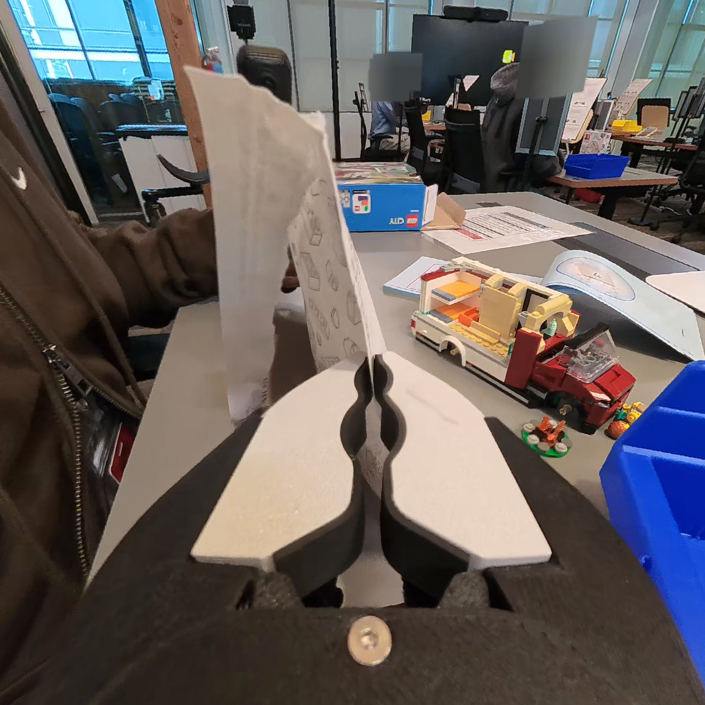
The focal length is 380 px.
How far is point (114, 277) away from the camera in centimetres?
38.8

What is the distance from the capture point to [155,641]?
5.2cm

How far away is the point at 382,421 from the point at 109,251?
0.406 m

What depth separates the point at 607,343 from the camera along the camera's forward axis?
0.269 meters

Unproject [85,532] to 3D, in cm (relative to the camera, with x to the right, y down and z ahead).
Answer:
(-16.5, 11.4, 23.7)

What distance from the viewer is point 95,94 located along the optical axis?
449.2 cm

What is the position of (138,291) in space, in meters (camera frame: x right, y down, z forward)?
(-0.220, -0.059, 0.414)

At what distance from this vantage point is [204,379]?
1.075 ft

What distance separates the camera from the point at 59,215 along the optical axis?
32.6cm

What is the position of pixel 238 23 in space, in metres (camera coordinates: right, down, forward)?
(-1.183, -3.456, 4.402)

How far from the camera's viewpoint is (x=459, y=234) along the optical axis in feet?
2.151

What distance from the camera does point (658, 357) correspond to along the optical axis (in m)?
0.336

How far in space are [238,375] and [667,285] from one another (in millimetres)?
542

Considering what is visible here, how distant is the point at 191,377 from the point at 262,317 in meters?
0.199

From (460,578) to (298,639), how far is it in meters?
0.026

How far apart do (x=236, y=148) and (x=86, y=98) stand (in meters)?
5.721

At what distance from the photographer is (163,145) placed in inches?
138.43

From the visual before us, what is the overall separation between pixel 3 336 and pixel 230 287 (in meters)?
0.160
